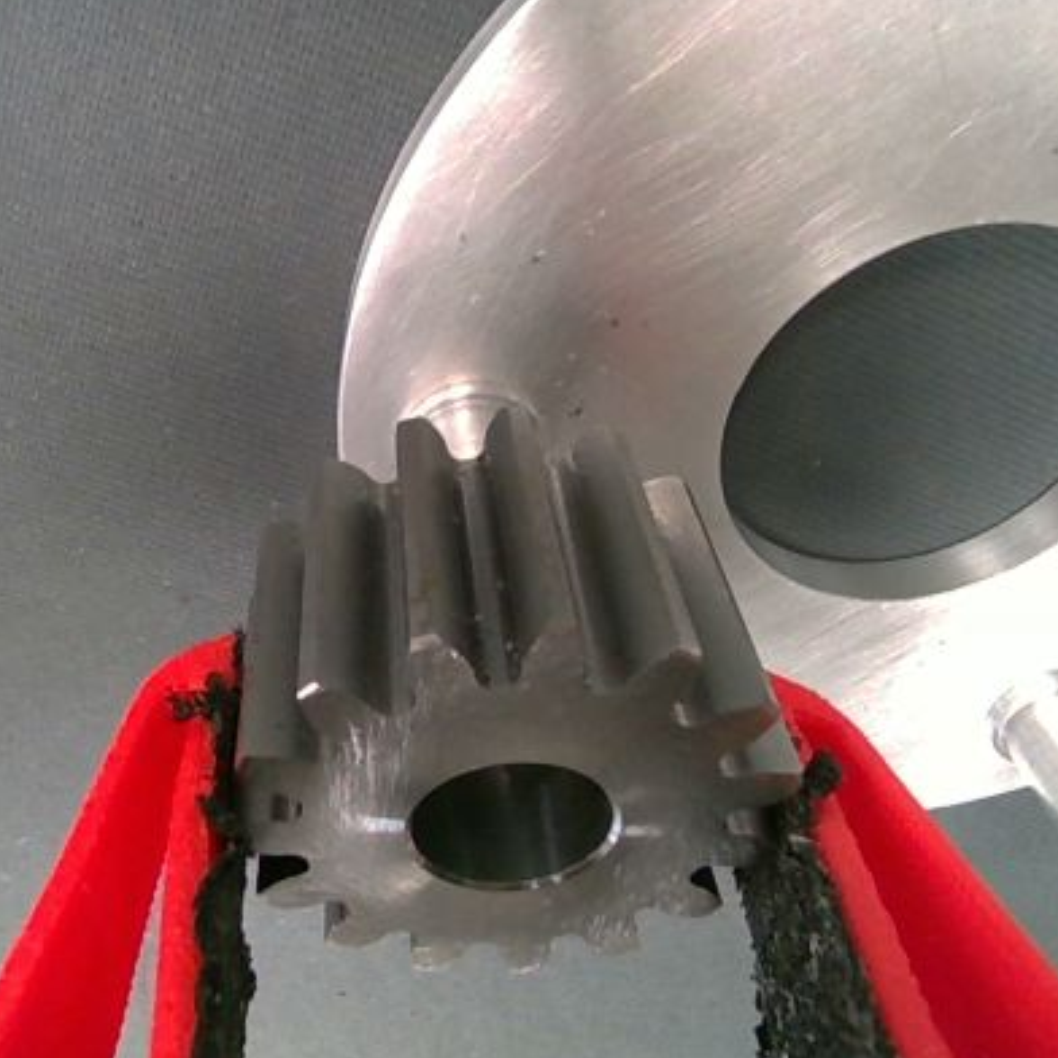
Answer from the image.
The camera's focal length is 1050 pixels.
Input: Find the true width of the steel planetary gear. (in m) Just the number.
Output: 0.036
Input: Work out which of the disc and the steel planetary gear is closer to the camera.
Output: steel planetary gear
